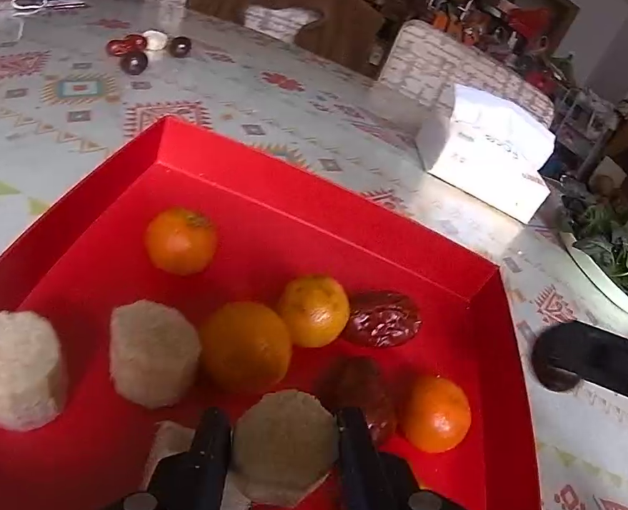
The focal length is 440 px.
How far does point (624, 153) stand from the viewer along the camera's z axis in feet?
10.331

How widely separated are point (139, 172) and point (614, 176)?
402.7cm

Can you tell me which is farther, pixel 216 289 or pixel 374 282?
pixel 374 282

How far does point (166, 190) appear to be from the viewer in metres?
0.247

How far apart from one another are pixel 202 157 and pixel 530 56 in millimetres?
2985

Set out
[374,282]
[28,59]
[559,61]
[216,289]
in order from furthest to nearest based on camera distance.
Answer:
[559,61], [28,59], [374,282], [216,289]

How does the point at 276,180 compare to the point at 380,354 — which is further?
the point at 276,180

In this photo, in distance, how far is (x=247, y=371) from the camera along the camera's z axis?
151 mm

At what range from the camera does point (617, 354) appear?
0.405 feet

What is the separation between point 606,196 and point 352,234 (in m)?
3.805

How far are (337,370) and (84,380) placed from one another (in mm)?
112

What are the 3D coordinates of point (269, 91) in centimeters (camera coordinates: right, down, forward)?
(-4.5, -17.5, 44.6)

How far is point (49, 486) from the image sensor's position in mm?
109

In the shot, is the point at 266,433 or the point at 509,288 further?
the point at 509,288

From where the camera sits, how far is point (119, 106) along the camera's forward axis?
0.312 m

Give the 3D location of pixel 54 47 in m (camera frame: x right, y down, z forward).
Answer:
(-0.266, -0.229, 0.368)

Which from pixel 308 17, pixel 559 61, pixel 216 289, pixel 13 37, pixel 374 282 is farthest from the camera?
pixel 559 61

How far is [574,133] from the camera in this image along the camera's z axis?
3.412 metres

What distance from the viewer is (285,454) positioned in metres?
0.105

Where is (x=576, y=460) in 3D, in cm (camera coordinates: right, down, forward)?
(17.1, 12.4, 22.2)

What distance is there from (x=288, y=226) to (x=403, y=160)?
224 mm

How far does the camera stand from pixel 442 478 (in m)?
0.174

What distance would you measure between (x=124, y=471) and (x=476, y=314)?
8.88 inches
